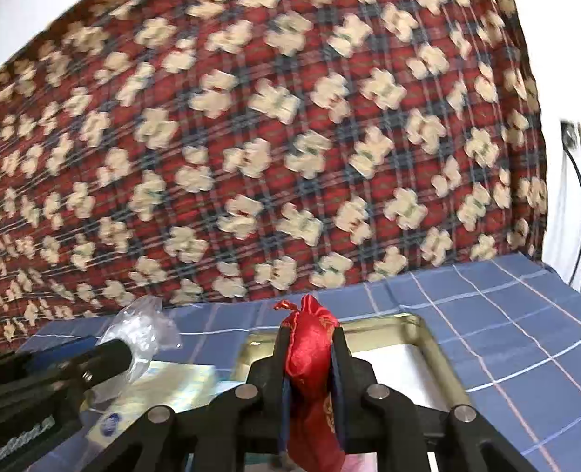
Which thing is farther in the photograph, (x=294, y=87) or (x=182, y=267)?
(x=182, y=267)

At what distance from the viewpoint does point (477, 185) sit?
446mm

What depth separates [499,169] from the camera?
43.5 centimetres

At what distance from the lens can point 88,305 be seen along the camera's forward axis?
0.523m

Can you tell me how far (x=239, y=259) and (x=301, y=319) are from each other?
388 mm

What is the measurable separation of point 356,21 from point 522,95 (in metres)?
0.337

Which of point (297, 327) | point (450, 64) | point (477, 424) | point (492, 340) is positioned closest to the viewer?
point (477, 424)

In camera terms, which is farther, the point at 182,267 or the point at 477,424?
the point at 182,267

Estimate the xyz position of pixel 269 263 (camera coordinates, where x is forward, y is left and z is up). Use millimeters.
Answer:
(498, 36, -48)

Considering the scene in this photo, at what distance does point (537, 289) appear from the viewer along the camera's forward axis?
32.6cm

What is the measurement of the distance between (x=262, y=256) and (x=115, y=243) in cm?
28.5

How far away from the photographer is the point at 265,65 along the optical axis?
390 mm

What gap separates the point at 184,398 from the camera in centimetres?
21.2

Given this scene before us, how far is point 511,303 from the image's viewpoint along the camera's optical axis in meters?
0.322

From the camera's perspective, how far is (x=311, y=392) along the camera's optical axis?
0.291 feet

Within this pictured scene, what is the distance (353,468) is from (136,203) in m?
0.483

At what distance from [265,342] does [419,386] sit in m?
0.173

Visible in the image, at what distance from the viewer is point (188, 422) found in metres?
0.063

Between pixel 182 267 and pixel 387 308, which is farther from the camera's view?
pixel 182 267

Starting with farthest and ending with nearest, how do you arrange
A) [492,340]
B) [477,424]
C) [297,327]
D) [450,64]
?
[450,64]
[492,340]
[297,327]
[477,424]

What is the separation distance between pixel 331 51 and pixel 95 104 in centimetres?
43.2

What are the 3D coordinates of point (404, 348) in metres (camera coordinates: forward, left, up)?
(0.287, -0.129, -0.126)

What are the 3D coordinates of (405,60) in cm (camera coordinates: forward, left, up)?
(39.6, -18.9, 30.8)
